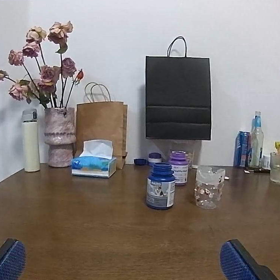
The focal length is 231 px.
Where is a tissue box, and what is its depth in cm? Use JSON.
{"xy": [94, 164], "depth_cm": 74.8}
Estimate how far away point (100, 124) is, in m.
0.888
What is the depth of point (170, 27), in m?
0.835
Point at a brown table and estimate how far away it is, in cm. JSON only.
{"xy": [109, 242], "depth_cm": 37.3}
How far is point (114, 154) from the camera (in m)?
0.884
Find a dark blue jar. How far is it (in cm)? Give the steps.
Pixel: (160, 192)
Edges: (159, 209), (162, 162)
Size in pixels = √((162 − 159)² + (209 − 162)²) = 47 px
True size ≈ 10.3 cm
Distance from the camera = focal length × true size / size in pixels = 231 × 10.3 / 47 = 50.6 cm
